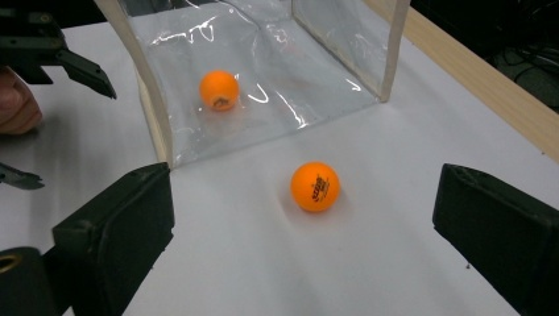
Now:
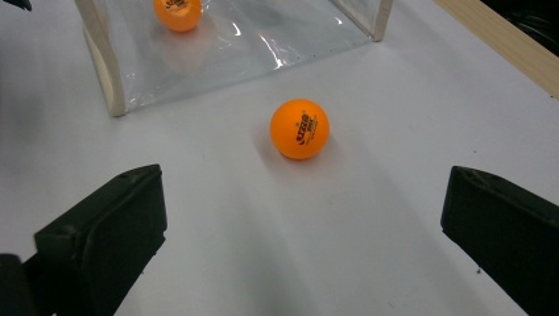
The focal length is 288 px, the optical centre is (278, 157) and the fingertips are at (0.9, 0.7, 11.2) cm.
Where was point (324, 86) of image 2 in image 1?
[337, 144]
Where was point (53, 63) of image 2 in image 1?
[117, 125]
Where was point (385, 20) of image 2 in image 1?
[390, 85]
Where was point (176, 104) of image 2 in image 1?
[213, 161]
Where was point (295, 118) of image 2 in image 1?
[311, 180]
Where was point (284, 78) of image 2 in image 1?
[302, 137]
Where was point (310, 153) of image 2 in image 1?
[324, 207]
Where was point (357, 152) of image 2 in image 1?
[365, 204]
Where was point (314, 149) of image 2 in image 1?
[327, 204]
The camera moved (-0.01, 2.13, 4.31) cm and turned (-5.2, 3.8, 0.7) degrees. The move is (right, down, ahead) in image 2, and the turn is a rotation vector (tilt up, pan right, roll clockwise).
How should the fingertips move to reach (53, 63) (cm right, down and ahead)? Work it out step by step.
Same point in image 1: (117, 125)
Lens distortion: small
Corrected for the turn = (117, 125) rotated by (5.2, -3.8, -0.7) degrees = (88, 99)
Shift in y = 99 − 63 = 36 px
Pixels from centre = 99 − 157 = -58 px
Depth = (focal length × move down − pixels from centre × move ahead) ÷ shift = (288 × 2.13 − (-58) × 4.31) ÷ 36 = (613.44 − (-249.98)) ÷ 36 = 863.42 ÷ 36 = 24.0 cm
Right of the camera ≈ -19.0 cm
Down from the camera ≈ -7.9 cm
Offset = (right, down, depth) − fingertips = (-19.0, -7.9, 24.0) − (0.9, 0.7, 11.2) = (-19.9, -8.6, 12.8) cm
Would closing now pinch that exact spot? no
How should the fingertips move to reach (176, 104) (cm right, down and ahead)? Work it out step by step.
Same point in image 1: (213, 161)
Lens distortion: small
Corrected for the turn = (213, 161) rotated by (5.2, -3.8, -0.7) degrees = (192, 136)
Shift in y = 136 − 104 = 32 px
Pixels from centre = 136 − 157 = -21 px
Depth = (focal length × move down − pixels from centre × move ahead) ÷ shift = (288 × 2.13 − (-21) × 4.31) ÷ 32 = (613.44 − (-90.51)) ÷ 32 = 703.95 ÷ 32 = 22.0 cm
Right of the camera = (x − centre x) × depth ÷ focal length = (176 − 278) × 22.0 ÷ 288 = -7.8 cm
Down from the camera = (y − centre y) × depth ÷ focal length = (104 − 157) × 22.0 ÷ 288 = -4.0 cm
Offset = (right, down, depth) − fingertips = (-7.8, -4.0, 22.0) − (0.9, 0.7, 11.2) = (-8.7, -4.7, 10.8) cm
Would closing now pinch that exact spot? no
